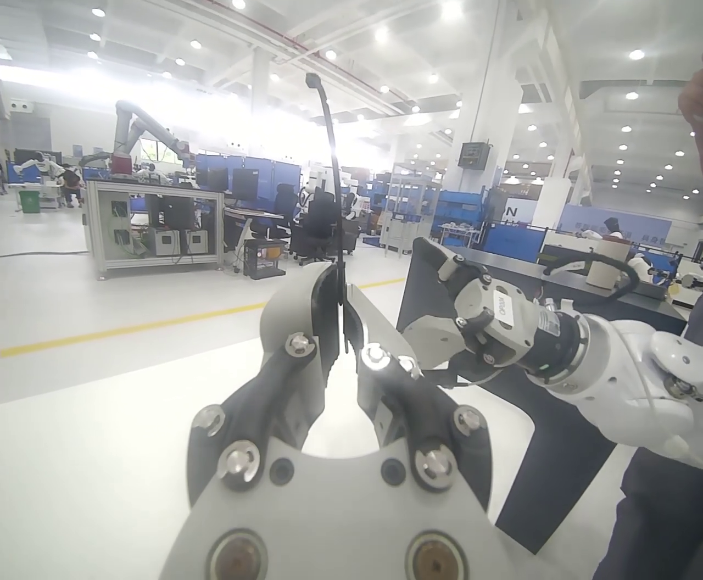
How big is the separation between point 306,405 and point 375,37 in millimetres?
7125

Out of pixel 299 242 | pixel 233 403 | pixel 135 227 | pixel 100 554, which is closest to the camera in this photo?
pixel 233 403

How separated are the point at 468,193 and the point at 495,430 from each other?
5.30m

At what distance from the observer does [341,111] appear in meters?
7.45

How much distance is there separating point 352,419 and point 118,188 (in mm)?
3086

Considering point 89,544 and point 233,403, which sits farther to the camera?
point 89,544

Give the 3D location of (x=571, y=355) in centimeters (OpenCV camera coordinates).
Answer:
(22.2, 6.3, 24.4)

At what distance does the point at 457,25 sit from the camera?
425.5 centimetres

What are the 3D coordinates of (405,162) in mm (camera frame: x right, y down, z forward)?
(1792, -3613, 7416)

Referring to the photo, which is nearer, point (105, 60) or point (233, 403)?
point (233, 403)

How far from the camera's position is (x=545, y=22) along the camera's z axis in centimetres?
327.3

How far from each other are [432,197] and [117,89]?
7.55 metres

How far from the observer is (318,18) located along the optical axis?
474.7 cm

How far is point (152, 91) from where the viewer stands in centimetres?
586.5

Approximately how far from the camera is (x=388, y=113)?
728.0cm

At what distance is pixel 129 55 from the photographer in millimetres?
5487

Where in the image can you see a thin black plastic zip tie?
(337, 180)

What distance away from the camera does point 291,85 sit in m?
6.78
